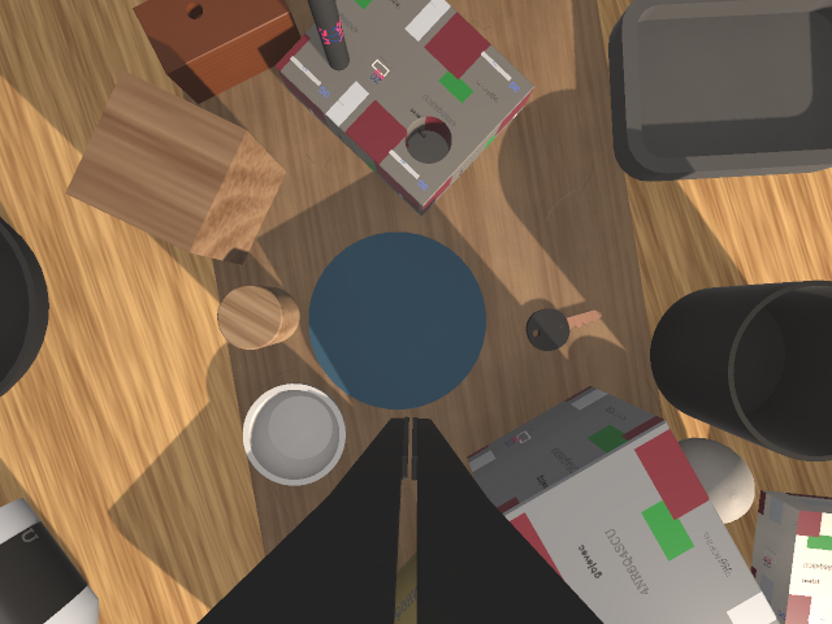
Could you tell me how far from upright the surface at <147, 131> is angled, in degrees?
90 degrees

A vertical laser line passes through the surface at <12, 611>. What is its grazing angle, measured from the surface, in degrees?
47 degrees

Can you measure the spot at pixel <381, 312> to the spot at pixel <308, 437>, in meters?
0.08 m

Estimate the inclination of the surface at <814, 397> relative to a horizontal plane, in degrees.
89 degrees

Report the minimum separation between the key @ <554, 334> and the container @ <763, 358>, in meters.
0.03 m

